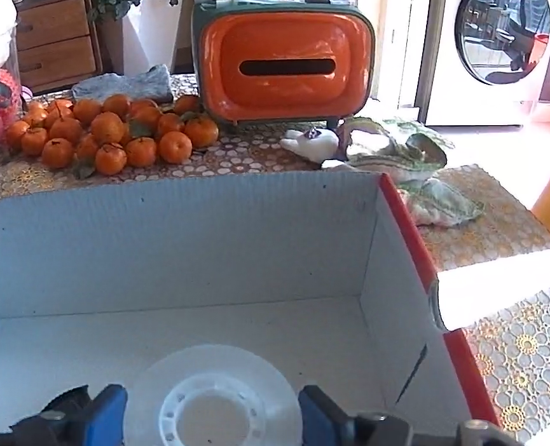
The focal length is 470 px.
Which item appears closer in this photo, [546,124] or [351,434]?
[351,434]

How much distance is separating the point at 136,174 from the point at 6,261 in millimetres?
208

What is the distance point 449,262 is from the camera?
381 mm

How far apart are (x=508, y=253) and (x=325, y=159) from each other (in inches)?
7.97

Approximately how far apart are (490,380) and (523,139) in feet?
5.865

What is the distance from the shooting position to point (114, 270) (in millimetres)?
297

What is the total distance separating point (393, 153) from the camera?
435 mm

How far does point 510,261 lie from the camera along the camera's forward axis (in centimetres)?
38.7

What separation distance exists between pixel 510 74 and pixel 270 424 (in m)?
1.919

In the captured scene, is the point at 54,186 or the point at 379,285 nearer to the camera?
the point at 379,285

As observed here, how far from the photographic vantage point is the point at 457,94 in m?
1.633

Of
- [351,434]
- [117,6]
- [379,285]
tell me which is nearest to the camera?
[351,434]

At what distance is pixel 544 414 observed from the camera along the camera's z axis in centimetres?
27.0

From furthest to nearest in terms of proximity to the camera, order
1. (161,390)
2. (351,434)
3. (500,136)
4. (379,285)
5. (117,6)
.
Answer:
(500,136), (117,6), (379,285), (161,390), (351,434)

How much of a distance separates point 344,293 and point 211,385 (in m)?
0.215

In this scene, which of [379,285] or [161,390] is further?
[379,285]

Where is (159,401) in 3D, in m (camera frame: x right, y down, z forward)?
(-0.034, 0.053, 0.130)

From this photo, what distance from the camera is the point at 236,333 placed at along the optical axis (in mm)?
314

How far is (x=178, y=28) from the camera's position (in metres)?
1.685

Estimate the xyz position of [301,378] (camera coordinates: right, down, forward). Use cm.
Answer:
(1.8, 9.8, 28.9)

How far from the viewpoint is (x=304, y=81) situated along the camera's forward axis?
0.500 m

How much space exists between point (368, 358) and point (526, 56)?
1.921 meters

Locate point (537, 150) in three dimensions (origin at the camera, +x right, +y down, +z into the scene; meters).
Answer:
(1.076, -0.324, 1.711)
